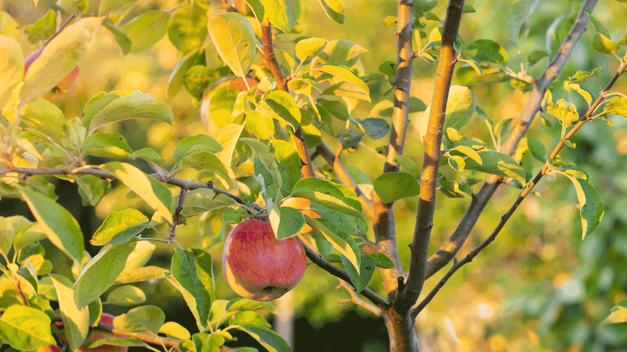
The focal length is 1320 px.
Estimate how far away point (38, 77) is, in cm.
105.6
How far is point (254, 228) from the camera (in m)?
1.26
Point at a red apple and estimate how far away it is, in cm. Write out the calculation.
Pixel: (262, 261)
Endpoints: (224, 241), (298, 282)
Span in the image = √((298 − 224)² + (282 − 241)²) = 85 px
Actual span ≈ 8.1 cm
Depth = focal length × actual span ÷ span in the image = 1320 × 8.1 ÷ 85 = 125.8 cm
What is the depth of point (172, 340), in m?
1.38
